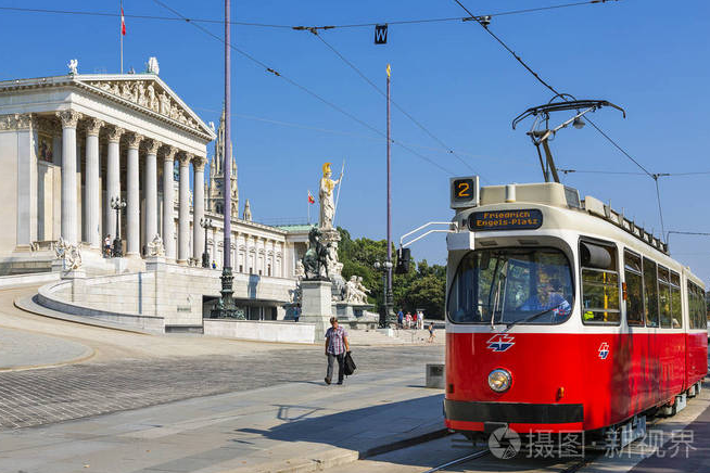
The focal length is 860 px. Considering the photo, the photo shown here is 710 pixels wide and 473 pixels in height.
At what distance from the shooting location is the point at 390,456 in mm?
11502

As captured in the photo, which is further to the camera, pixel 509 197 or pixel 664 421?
pixel 664 421

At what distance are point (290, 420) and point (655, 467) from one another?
5837 mm

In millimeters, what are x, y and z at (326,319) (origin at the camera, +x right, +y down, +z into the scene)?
(-1447, 4179, 43373)

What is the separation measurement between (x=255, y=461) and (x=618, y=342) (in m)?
4.64

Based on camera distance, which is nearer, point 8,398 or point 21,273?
point 8,398

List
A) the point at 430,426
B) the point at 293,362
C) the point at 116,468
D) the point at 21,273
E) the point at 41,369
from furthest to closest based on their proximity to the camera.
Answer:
the point at 21,273
the point at 293,362
the point at 41,369
the point at 430,426
the point at 116,468

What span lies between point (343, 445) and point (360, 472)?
1.41m

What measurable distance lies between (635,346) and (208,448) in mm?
5751

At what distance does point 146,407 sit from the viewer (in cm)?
1542

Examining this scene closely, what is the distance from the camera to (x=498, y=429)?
9.76 m

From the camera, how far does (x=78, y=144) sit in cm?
7724

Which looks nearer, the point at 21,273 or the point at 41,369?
the point at 41,369

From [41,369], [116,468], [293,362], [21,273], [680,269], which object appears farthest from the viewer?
[21,273]

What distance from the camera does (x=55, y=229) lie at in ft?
239

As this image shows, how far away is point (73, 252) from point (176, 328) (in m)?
11.6

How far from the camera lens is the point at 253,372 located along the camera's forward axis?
23.2 metres

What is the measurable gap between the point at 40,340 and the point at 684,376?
1977 cm

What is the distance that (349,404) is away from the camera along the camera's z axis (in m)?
16.2

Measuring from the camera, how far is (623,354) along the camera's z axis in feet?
35.6

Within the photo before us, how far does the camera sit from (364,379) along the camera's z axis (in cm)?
2223

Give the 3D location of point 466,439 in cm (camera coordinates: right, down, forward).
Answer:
(162, 296, 1255)

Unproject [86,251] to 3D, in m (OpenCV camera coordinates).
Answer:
(-20.70, 1.13, 66.29)
